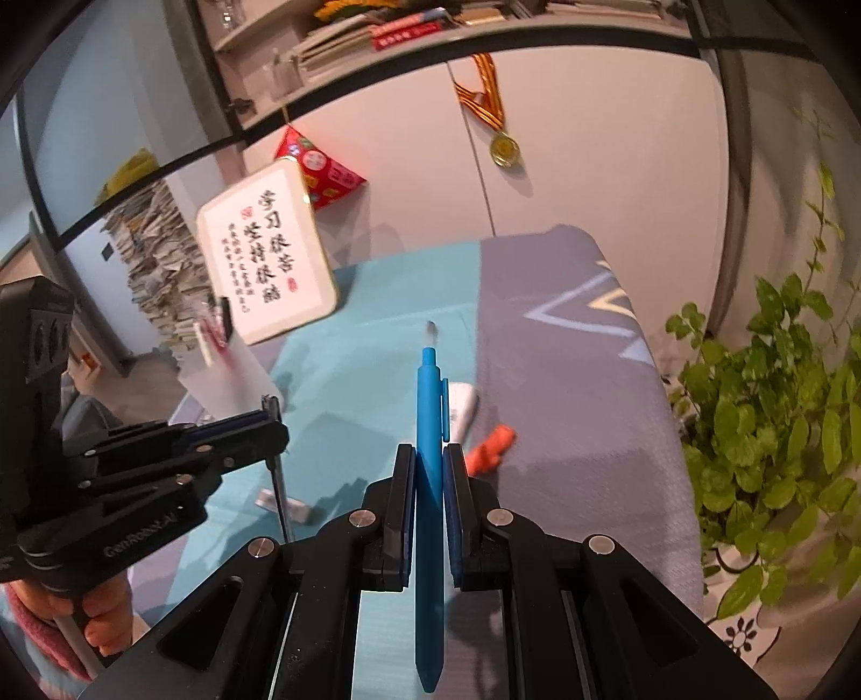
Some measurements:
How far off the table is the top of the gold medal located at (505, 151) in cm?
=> Measured up from the table, the highest point of the gold medal located at (505, 151) is at 13.3 cm.
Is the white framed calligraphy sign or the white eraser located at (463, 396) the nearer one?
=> Out of the white framed calligraphy sign and the white eraser located at (463, 396), closest to the camera is the white eraser.
